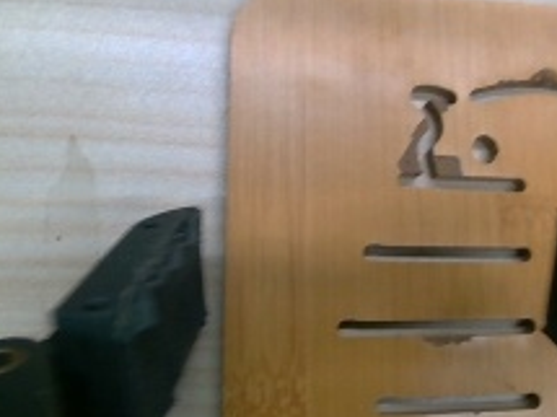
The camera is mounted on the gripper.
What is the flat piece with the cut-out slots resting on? It is resting on a pale surface with a wood-grain look.
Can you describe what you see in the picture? I see a smooth tan board with rounded corners, several horizontal slots and a few curved cut-outs, lying on a light surface beside a dark gripper part.
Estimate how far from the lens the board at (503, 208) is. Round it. About 12cm from the camera.
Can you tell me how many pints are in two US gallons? There are 16 US pints in two US gallons.
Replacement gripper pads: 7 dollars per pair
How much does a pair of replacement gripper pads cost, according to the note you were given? A pair costs 7 dollars.
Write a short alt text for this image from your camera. A tan wooden board with cut-out slots on a pale wood-grain surface, with a dark gripper finger at the lower left.
